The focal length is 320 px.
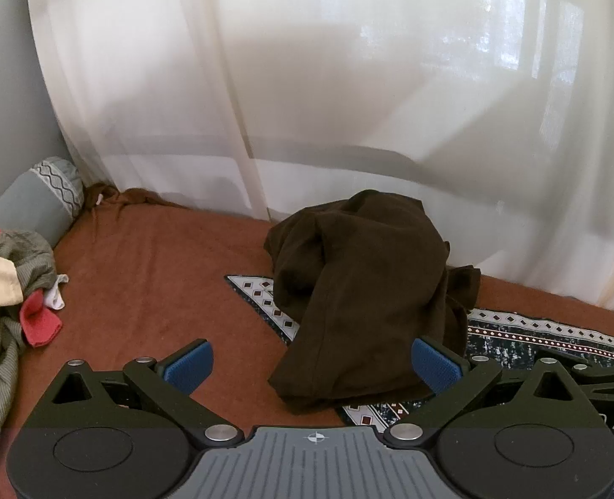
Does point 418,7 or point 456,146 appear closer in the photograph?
point 418,7

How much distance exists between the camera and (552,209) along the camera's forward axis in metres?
0.361

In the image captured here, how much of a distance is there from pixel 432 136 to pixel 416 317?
22.8 centimetres

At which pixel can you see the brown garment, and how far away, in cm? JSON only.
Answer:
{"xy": [360, 291], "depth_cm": 30.7}

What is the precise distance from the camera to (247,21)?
12.27 inches

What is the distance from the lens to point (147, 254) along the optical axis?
19.21 inches

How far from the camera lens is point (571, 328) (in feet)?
1.060

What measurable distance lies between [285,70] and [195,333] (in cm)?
35.4

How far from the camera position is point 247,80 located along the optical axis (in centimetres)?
37.3

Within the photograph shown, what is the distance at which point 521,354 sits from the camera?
31.2cm

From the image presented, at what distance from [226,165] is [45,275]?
14.19 inches

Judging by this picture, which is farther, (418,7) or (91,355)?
(91,355)

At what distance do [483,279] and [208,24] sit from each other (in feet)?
1.756

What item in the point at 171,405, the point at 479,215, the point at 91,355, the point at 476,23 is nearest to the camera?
the point at 171,405

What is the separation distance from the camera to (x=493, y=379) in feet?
0.238

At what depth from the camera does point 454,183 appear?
1.299 feet

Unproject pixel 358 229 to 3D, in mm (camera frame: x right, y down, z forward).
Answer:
(55, -22, 338)

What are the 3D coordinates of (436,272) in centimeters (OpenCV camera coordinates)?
(14.4, 2.4, 32.6)
